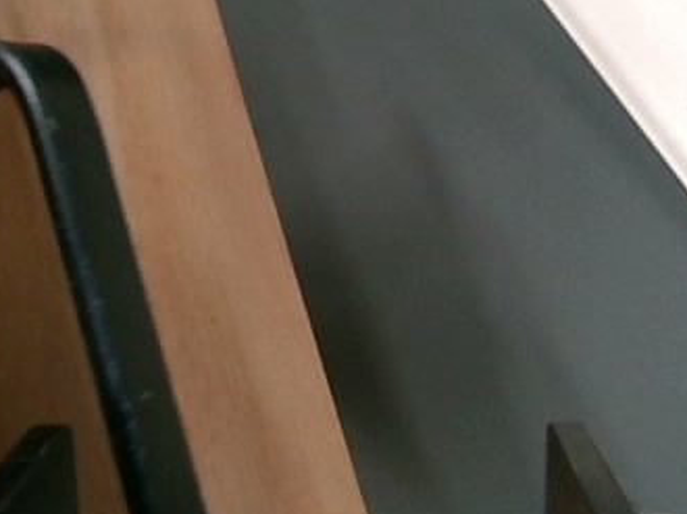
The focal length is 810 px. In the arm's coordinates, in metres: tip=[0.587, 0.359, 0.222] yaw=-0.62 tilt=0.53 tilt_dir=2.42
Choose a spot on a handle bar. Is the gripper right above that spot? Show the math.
Handle bar: pixel (107, 288)
Going straight down, the gripper lands at: (599, 241)
Offset right in the image ≈ -0.032 m
Offset up in the image ≈ 0.030 m (measured in the arm's xy plane; from this camera angle, the point appears below the landing spot)
Image right, in the arm's axes = (cos(yaw), sin(yaw)) = (cos(-0.62), sin(-0.62)) = (0.814, -0.581)
Image up, in the arm's axes = (-sin(yaw), cos(yaw)) = (0.581, 0.814)
Move = offset right × image right + offset up × image up = -0.032 × (0.814, -0.581) + 0.030 × (0.581, 0.814) = (-0.009, 0.043) m
Goal = tip + move = (0.587, 0.359) + (-0.009, 0.043) = (0.578, 0.402) m
Distance to move = √((-0.009)² + 0.043²) = 0.044 m
Lined up (within 0.02 m)? 0.044 ≥ 0.02, so no
